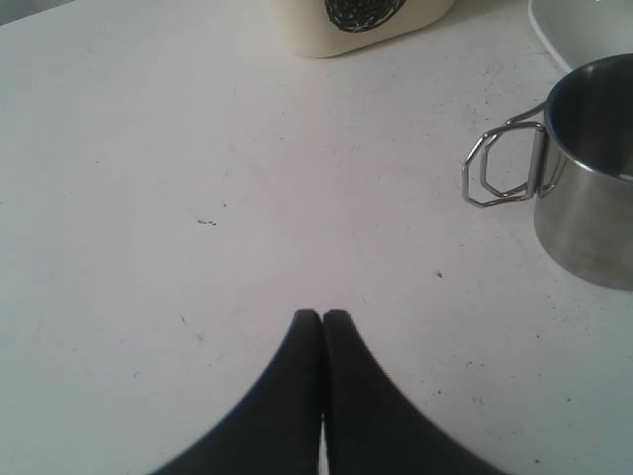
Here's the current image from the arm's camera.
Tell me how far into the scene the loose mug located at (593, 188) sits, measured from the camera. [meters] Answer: 0.193
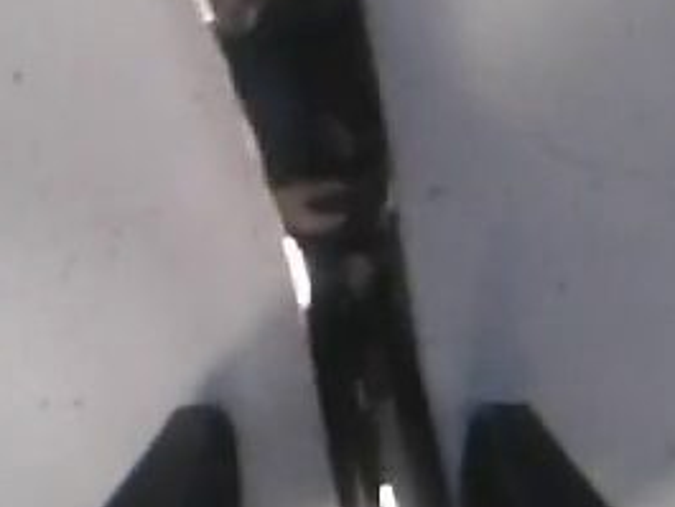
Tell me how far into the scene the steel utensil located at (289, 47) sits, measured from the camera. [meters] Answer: 0.103
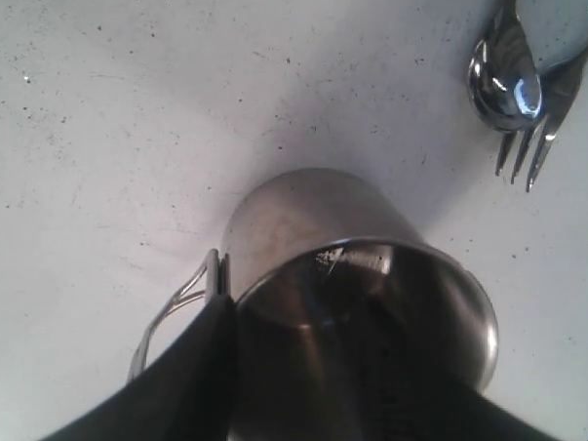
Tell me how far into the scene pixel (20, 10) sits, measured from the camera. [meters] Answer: 0.158
